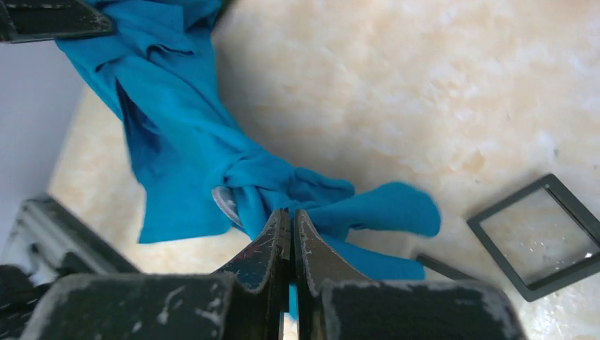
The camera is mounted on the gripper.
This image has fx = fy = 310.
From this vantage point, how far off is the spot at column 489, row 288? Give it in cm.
3.3 cm
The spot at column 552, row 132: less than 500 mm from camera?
yes
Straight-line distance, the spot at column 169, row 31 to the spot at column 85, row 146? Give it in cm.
37.0 cm
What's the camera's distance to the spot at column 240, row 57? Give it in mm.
416 mm
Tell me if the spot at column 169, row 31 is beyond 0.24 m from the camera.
yes
